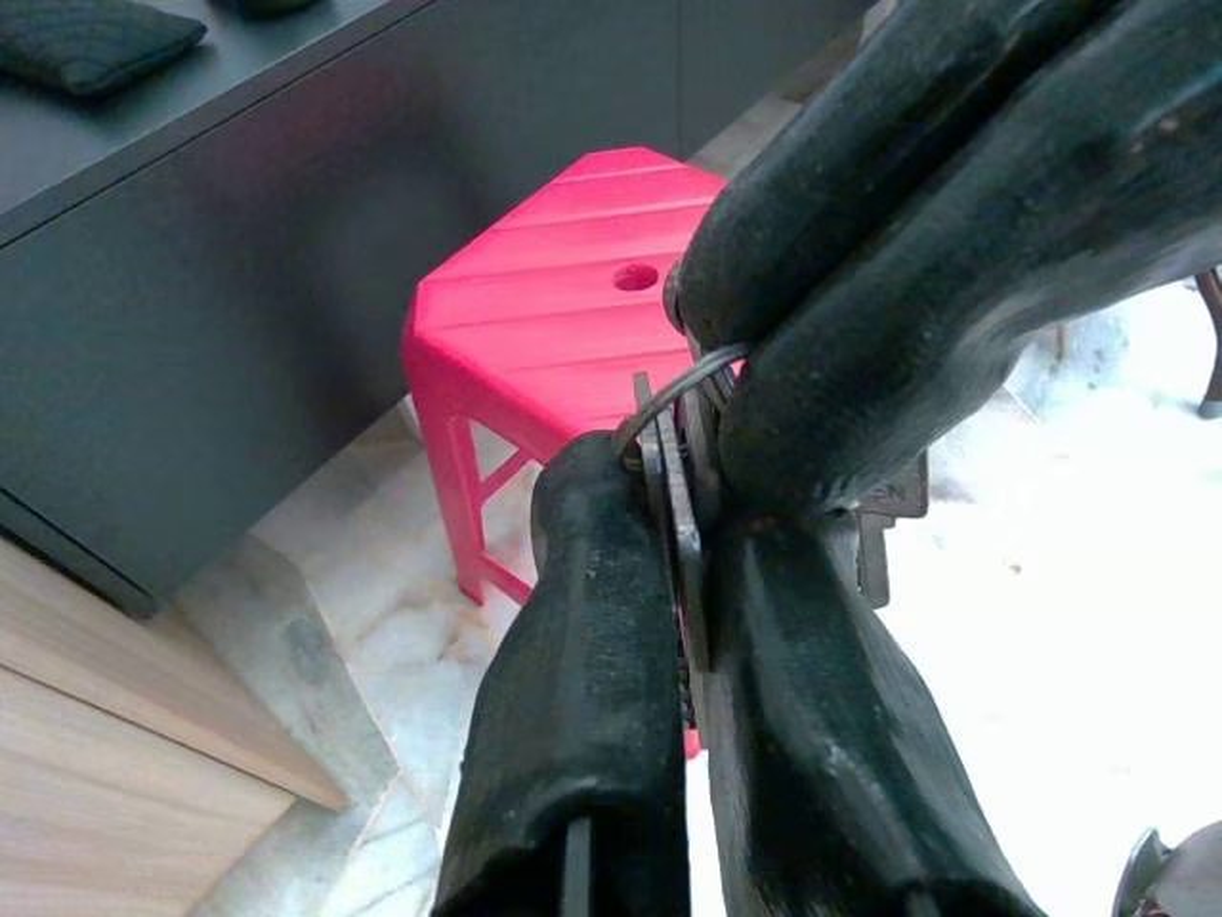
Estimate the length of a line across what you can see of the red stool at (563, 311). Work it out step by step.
True size ≈ 34.9 cm
Opposite edges: (437, 492), (669, 160)
Size in the image = sqrt((669 - 437)^2 + (492 - 160)^2) = 405 px
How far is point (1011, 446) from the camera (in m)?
0.950
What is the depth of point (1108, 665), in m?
0.791
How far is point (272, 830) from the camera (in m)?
0.685
